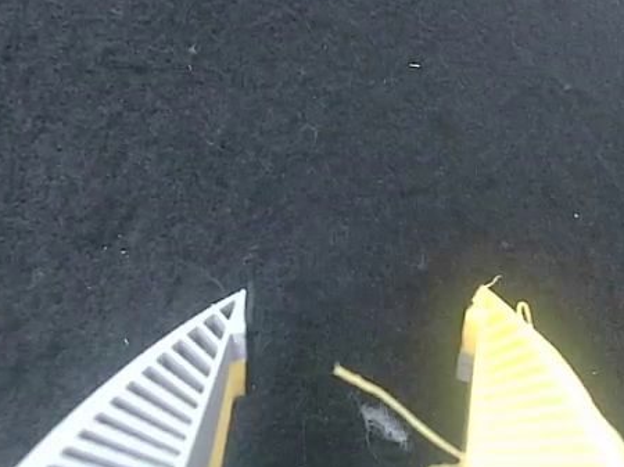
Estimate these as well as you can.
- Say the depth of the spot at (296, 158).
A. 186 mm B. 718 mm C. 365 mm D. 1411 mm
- A.
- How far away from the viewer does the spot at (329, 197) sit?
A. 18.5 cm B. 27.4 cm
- A.
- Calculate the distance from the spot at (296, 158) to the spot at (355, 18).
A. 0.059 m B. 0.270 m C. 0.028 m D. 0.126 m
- A.
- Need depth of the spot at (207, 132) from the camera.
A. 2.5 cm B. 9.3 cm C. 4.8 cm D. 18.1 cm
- D.
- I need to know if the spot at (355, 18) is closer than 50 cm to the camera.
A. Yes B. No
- A.
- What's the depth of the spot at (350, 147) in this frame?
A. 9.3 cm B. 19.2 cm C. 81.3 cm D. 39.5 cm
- B.
